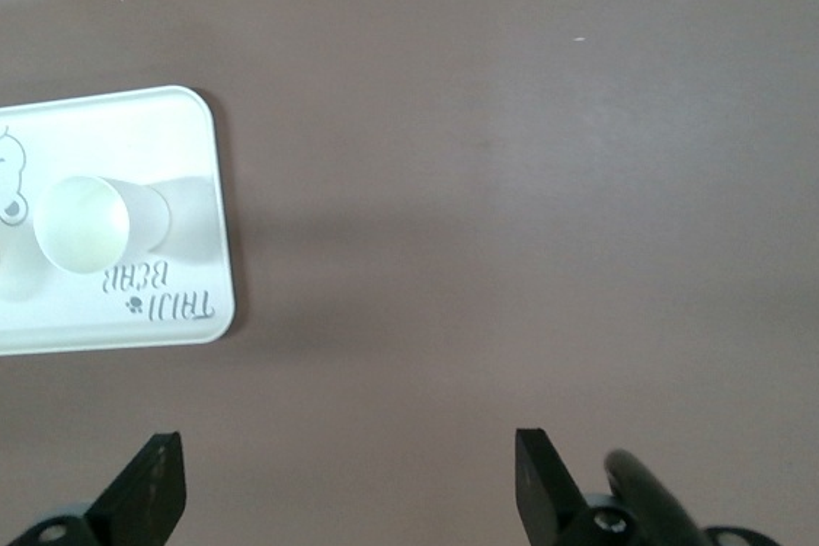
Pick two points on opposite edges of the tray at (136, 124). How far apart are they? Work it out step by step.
True size: about 22.5 cm
Edges: (62, 100), (78, 350)
Apparent size = sqrt((78 - 62)^2 + (350 - 100)^2) = 251 px
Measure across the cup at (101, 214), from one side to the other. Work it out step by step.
True size: about 7.3 cm
Edges: (101, 176), (101, 270)
Apparent size = 270 - 176 = 94 px
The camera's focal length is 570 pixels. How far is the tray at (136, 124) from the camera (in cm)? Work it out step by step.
Depth = focal length * true size / apparent size = 570 * 22.5 / 251 = 51.1 cm
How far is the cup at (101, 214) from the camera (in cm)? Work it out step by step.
Depth = focal length * true size / apparent size = 570 * 7.3 / 94 = 44.3 cm
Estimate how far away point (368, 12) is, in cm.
45.5
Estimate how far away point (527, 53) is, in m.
0.443
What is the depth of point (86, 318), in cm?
50.8
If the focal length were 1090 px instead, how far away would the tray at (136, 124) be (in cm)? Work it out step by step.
Depth = focal length * true size / apparent size = 1090 * 22.5 / 251 = 97.7 cm
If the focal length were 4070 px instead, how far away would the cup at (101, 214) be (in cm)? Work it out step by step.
Depth = focal length * true size / apparent size = 4070 * 7.3 / 94 = 316.1 cm
